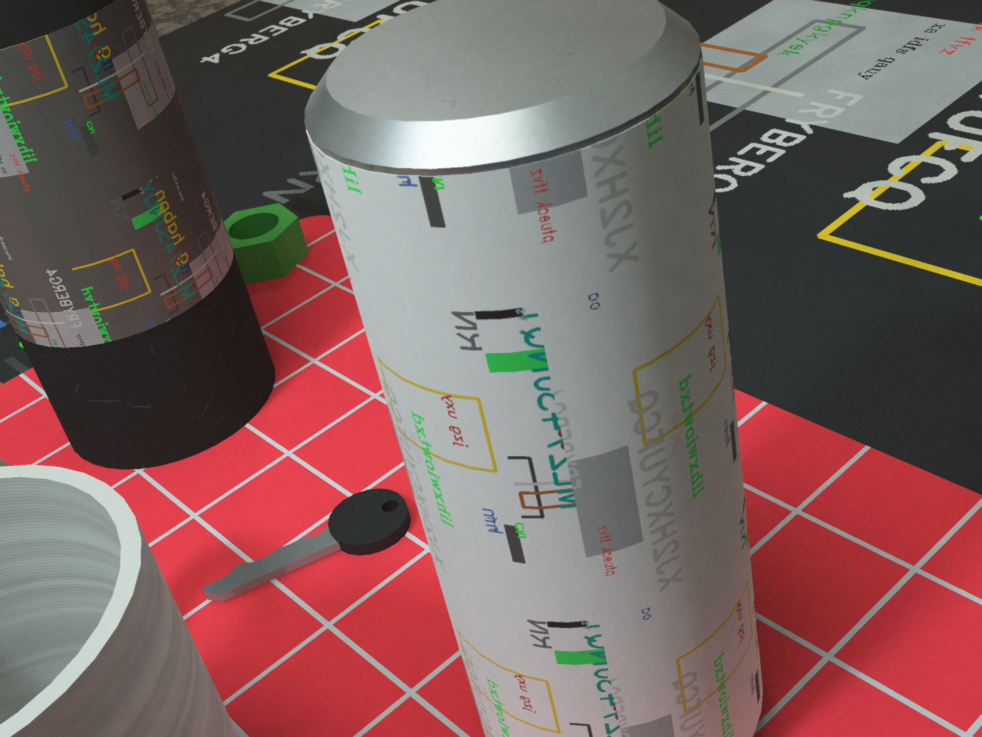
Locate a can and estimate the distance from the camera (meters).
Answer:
(555, 352), 0.161 meters

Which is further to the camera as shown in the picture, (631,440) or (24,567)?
(24,567)

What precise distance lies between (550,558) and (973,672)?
99 millimetres

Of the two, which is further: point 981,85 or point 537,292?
point 981,85

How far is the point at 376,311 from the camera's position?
0.558 ft

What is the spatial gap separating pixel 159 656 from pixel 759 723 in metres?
0.113

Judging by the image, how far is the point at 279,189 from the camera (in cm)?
45.9

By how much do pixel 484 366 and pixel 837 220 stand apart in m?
0.235

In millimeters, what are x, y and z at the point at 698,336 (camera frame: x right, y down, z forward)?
(28, -4, 171)

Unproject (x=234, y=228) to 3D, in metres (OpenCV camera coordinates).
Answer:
(-0.084, -0.046, 0.411)

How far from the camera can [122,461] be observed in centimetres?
33.3

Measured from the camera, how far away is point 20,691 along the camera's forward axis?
228 mm

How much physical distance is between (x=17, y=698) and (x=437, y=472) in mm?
102

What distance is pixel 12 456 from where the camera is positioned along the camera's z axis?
349mm

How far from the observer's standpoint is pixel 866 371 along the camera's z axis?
31.1 cm

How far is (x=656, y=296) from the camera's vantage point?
0.532 feet

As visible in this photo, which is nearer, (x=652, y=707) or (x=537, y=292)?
(x=537, y=292)

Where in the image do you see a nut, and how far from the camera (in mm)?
(266, 241), 395 mm

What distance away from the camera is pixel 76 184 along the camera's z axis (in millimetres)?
287
